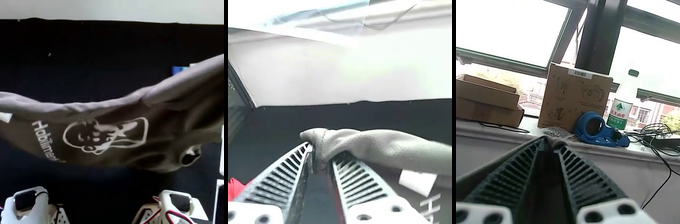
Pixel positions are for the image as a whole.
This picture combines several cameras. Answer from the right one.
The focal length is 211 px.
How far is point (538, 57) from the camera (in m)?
0.942
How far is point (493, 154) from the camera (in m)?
0.549
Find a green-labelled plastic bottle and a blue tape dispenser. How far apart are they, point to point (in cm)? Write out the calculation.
Green-labelled plastic bottle: pixel (620, 109), depth: about 72.7 cm
Blue tape dispenser: pixel (598, 131), depth: about 67.5 cm
Offset in the image plane: about 11.1 cm
Depth offset = 72.7 - 67.5 = 5.2 cm
Distance = sqrt(offset in the image plane^2 + depth offset^2) = sqrt(11.1^2 + 5.2^2) = 12.3 cm
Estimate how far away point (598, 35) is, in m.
0.795
